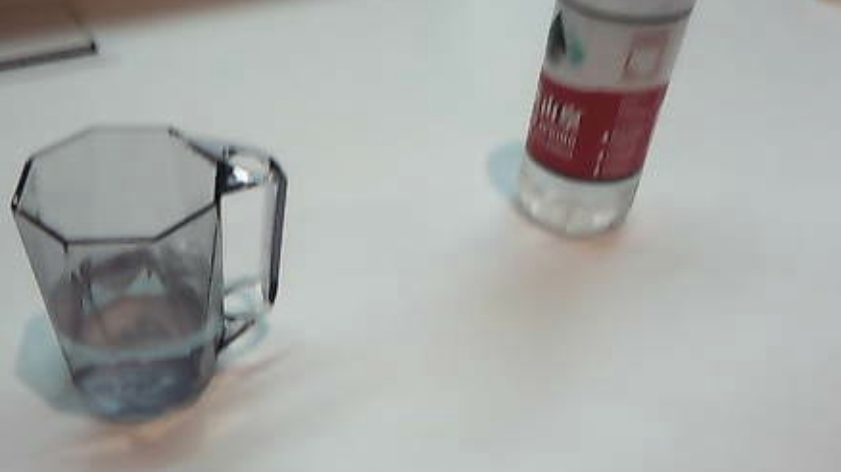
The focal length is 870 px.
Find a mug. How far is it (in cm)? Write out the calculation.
Location: (116, 204)
Edges: (124, 128), (212, 371)
Size in pixels = √((212 − 124)² + (371 − 128)²) = 258 px
Actual size ≈ 11.2 cm
Depth = focal length × actual size ÷ size in pixels = 870 × 11.2 ÷ 258 = 37.8 cm
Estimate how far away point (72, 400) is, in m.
0.385
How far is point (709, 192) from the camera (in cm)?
52.6
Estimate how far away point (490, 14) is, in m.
0.715
